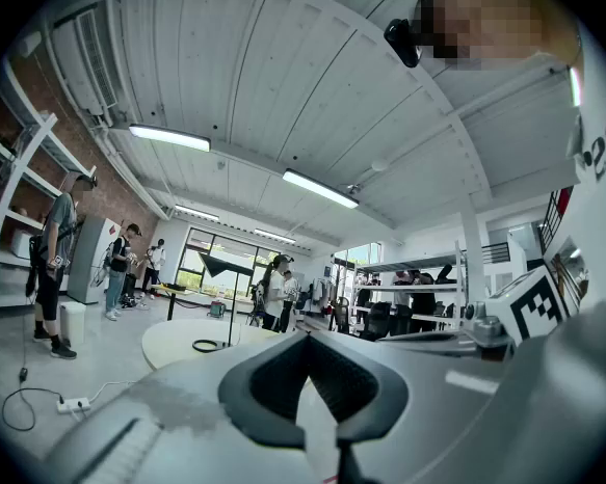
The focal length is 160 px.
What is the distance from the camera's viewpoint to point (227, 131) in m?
1.632

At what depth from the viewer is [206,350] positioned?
0.575m

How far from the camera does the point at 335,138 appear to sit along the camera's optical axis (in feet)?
5.240

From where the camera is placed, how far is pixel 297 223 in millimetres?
3901

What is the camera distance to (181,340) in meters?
0.599

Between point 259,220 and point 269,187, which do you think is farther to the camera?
point 259,220

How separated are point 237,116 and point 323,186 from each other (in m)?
1.326

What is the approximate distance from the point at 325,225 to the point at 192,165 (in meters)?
3.053

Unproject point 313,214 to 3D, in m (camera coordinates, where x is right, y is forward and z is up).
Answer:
(0.225, 3.360, 0.597)

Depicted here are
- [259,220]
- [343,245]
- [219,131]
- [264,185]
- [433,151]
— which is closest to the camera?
[433,151]

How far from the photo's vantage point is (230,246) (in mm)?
4955

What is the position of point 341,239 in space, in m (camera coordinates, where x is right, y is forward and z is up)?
(1.097, 4.403, 0.077)

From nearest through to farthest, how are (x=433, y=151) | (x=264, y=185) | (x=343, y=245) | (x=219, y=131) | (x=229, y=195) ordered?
(x=433, y=151) < (x=219, y=131) < (x=264, y=185) < (x=229, y=195) < (x=343, y=245)

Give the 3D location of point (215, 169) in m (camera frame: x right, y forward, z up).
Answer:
(-1.476, 2.348, 1.245)

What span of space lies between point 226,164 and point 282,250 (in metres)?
3.642

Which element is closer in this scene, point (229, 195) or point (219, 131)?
point (219, 131)

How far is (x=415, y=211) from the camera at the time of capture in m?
2.498

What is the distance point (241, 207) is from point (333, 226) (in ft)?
7.340

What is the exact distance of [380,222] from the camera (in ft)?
9.161

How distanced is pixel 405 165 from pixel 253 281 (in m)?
5.086

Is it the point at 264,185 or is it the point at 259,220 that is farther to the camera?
the point at 259,220

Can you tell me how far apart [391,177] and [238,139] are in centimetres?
210.2

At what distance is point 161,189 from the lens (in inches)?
111.71
